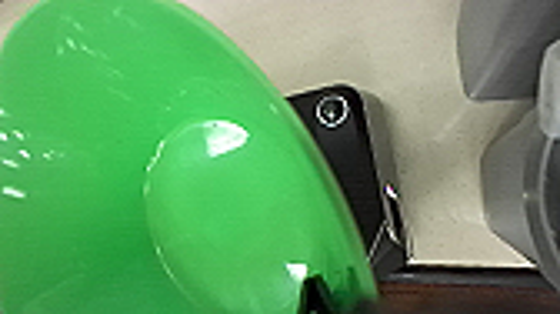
How far off is pixel (445,111) from whoever took this picture? Round it. Reply in plain English. The range from the camera to pixel (445,111) is 74 cm.
Guess how far pixel (438,111) is from the lens. Round it. Reply in plain English. The camera depth at pixel (438,111) is 74 cm.
Which is closest to the camera between pixel (321,185) and pixel (165,55)? Reply in plain English. In the depth comparison of pixel (321,185) and pixel (165,55), the closer one is pixel (321,185).
is pixel (91,101) closer than 30 cm to the camera
Yes or no? Yes.
Looking at this photo, is pixel (295,168) or pixel (488,141) farther from where the picture was taken? Reply in plain English. Of pixel (295,168) and pixel (488,141), the more distant from the viewpoint is pixel (488,141).
If you measured straight from pixel (295,168) to pixel (438,111) with a ruler, what would you get? Round it. Reply in plain English. The Euclidean distance from pixel (295,168) to pixel (438,111) measures 71 cm.
